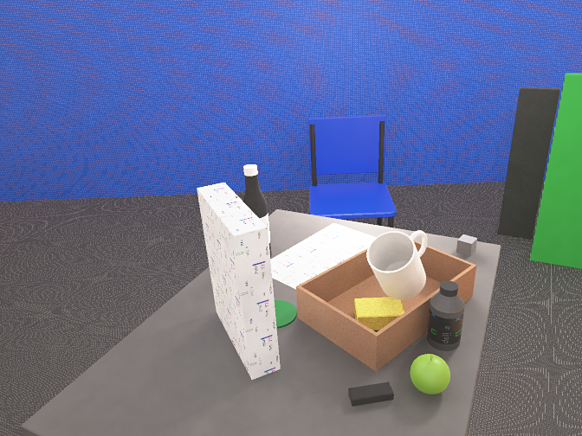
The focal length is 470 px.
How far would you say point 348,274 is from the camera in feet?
3.19

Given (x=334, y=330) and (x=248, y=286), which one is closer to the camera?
(x=248, y=286)

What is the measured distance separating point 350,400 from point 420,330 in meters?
0.20

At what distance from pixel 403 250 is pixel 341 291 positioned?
0.17 m

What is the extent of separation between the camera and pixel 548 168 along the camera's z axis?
2.43 metres

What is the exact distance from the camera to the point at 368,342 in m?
0.77

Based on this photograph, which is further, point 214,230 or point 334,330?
point 334,330

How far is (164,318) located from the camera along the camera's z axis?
945 mm

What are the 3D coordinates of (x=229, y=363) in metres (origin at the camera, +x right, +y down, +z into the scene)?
(-0.107, 0.254, 0.818)

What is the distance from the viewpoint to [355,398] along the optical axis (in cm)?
71.1

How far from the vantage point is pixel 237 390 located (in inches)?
29.99

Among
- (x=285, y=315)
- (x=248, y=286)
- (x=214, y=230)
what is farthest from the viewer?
(x=285, y=315)

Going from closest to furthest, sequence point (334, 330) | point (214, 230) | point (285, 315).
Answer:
point (214, 230), point (334, 330), point (285, 315)

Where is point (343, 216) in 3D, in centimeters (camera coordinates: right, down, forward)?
(26.3, -0.6, 233.8)

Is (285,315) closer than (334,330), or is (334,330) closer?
(334,330)

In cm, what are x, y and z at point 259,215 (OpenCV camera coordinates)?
(-7.2, -0.4, 106.7)

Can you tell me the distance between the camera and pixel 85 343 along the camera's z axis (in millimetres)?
2276

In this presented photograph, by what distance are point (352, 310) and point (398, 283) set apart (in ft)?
0.45

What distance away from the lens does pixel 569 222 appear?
249.7 cm

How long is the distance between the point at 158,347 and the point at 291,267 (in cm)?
34.9

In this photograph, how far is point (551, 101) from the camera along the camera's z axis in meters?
2.54

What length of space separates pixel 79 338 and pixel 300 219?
1566 mm

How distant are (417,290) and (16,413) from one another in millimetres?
1823
